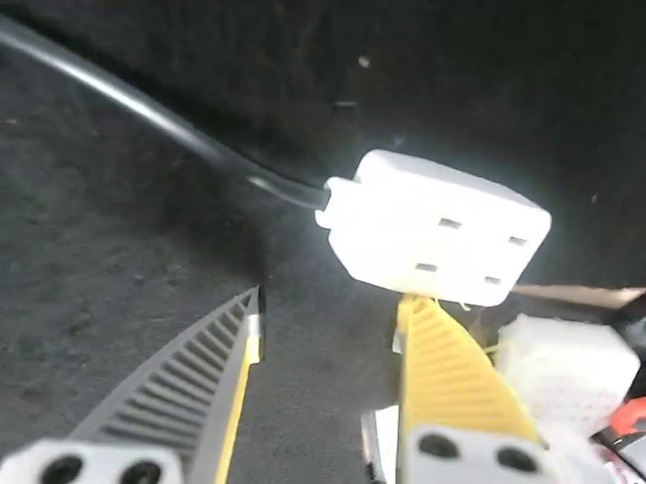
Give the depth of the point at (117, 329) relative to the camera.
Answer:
approx. 130 mm
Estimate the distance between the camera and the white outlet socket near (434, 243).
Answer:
approx. 113 mm
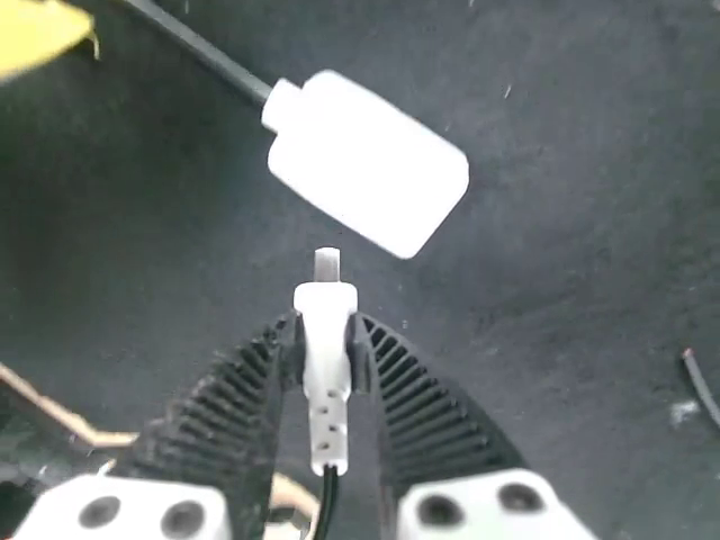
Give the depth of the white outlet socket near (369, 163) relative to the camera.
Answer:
approx. 140 mm
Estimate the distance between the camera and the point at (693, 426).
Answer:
approx. 196 mm
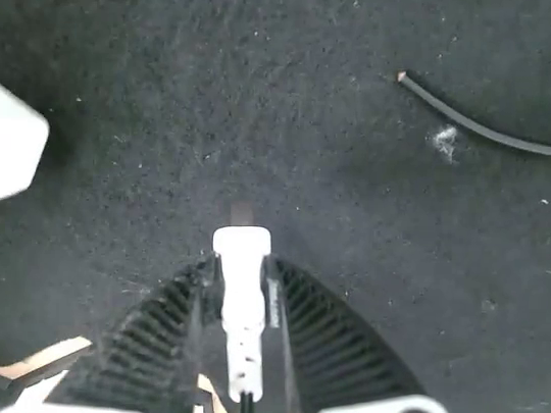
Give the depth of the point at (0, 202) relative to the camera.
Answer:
approx. 185 mm
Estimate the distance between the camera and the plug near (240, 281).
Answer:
approx. 117 mm
